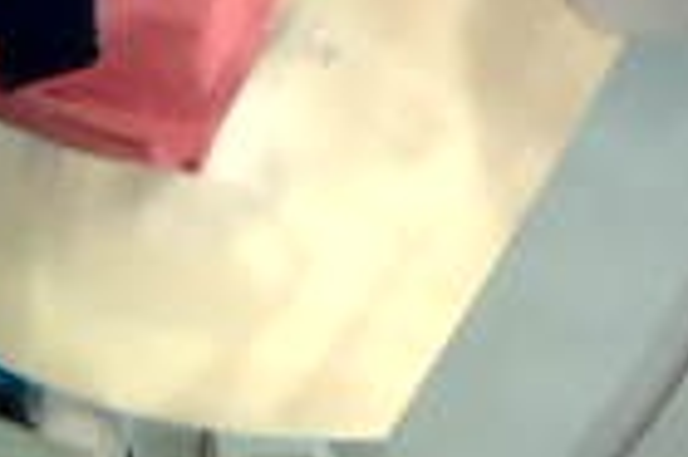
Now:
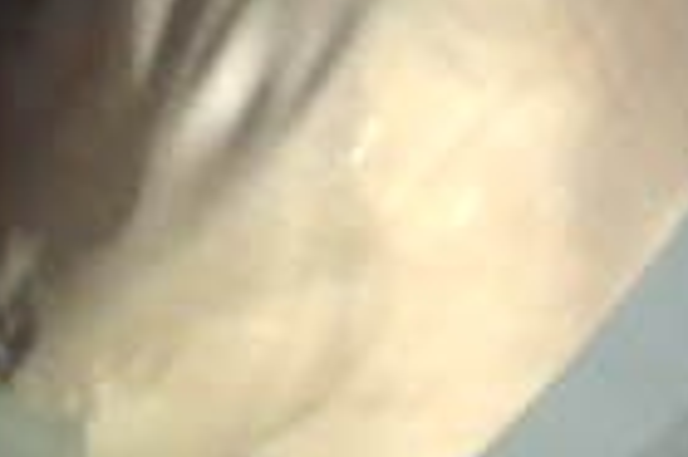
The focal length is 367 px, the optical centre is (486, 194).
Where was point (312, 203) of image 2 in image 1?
[388, 129]
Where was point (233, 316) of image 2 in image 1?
[359, 168]
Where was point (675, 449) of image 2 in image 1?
[635, 392]
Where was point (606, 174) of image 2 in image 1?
[490, 131]
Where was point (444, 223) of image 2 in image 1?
[427, 142]
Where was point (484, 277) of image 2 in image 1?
[443, 170]
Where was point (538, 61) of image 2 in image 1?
[452, 88]
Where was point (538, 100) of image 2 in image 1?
[454, 101]
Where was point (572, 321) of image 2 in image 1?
[495, 215]
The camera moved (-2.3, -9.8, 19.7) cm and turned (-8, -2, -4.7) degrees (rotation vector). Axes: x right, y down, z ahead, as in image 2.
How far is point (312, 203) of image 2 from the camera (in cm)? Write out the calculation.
Same point in image 1: (388, 129)
Lens distortion: too large to triangulate
Depth: about 7.7 cm
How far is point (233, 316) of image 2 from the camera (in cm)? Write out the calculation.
Same point in image 1: (359, 168)
Lens distortion: too large to triangulate
Depth: about 7.9 cm
